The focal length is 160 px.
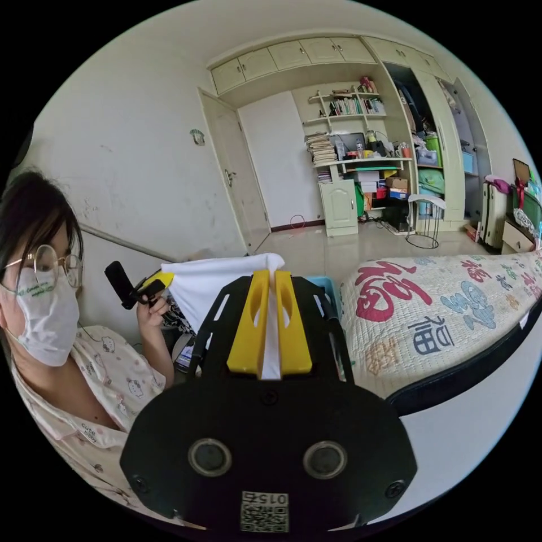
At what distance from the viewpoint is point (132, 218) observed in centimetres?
121.3

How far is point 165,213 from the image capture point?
1612 mm

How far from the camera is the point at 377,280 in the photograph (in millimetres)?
616

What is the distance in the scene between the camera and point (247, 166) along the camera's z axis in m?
3.42

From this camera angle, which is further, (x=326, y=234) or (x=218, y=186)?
(x=326, y=234)

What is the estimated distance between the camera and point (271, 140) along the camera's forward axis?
10.880 feet

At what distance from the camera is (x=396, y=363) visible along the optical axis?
0.35 meters

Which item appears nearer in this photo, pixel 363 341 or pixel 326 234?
pixel 363 341

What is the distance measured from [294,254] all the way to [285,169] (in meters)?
2.41

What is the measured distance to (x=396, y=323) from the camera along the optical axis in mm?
435

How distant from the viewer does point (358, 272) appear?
77.4 cm

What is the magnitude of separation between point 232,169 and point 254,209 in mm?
1088

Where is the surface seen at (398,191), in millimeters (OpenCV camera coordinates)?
(2719, -1728, 2418)

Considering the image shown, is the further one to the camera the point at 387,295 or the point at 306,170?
the point at 306,170

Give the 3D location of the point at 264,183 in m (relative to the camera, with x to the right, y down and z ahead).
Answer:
(-0.104, -2.475, 3.978)

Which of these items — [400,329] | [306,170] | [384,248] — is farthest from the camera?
[306,170]

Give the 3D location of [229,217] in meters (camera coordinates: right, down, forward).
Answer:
(-0.715, -1.046, 2.797)

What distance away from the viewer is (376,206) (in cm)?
317.6

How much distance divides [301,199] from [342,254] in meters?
2.20

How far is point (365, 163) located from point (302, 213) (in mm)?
2095

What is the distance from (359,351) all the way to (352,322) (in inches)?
5.79

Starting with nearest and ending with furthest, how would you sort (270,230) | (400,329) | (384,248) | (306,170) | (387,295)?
(400,329), (387,295), (384,248), (306,170), (270,230)

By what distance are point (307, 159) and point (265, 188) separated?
1.37 meters
